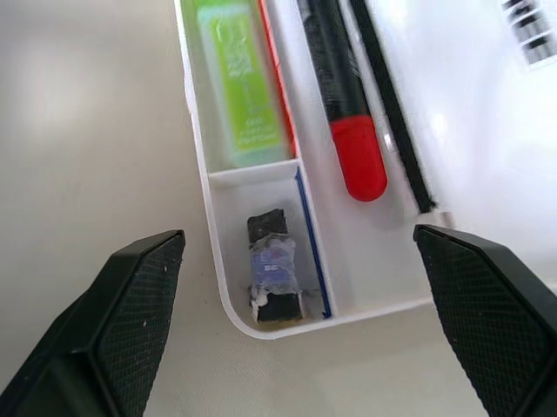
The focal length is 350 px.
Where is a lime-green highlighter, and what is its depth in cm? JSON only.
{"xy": [244, 89], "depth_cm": 14.4}
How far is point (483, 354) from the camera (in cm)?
7.0
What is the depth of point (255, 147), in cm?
13.9
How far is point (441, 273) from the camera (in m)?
0.09
